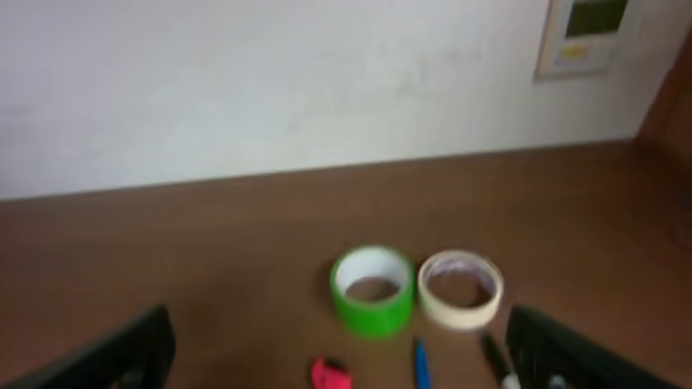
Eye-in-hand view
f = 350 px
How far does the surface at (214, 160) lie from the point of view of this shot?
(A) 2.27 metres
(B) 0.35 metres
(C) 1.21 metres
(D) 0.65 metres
(D) 0.65 metres
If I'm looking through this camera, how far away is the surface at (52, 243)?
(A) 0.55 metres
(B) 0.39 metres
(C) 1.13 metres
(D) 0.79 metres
(A) 0.55 metres
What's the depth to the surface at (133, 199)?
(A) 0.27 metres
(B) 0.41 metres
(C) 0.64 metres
(C) 0.64 metres
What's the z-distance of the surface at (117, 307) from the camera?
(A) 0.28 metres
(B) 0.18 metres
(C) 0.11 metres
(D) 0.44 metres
(D) 0.44 metres
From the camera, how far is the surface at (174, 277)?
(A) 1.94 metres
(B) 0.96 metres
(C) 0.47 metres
(C) 0.47 metres
